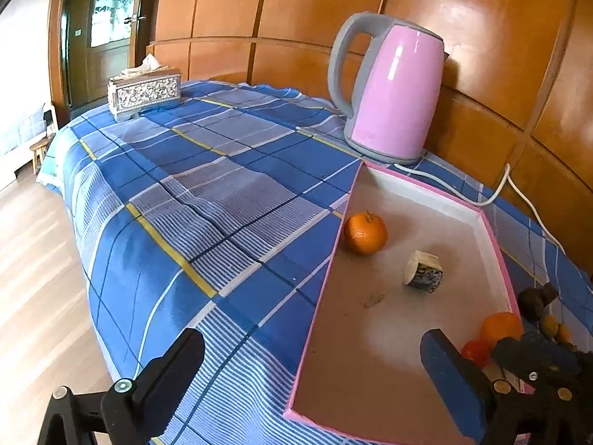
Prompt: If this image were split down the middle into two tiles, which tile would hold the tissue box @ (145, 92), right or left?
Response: left

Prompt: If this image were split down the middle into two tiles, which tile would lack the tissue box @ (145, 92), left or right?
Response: right

